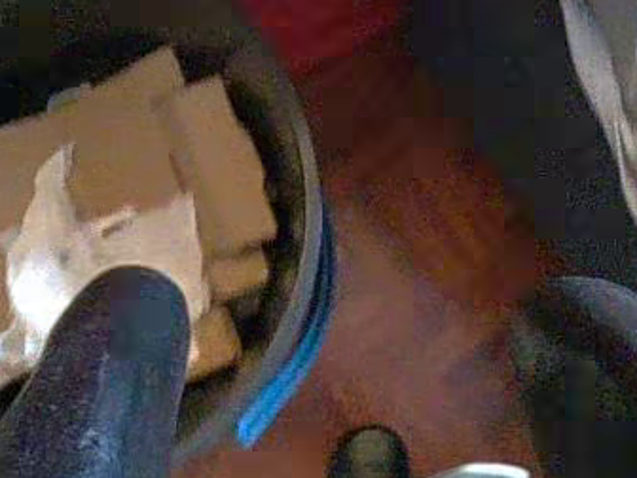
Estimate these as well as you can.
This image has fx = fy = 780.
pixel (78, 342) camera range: 0.077 m
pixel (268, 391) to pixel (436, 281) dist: 0.311 m
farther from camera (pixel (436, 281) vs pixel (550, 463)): Pixel (436, 281)
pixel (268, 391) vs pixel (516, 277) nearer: Pixel (268, 391)
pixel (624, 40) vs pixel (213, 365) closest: Pixel (624, 40)
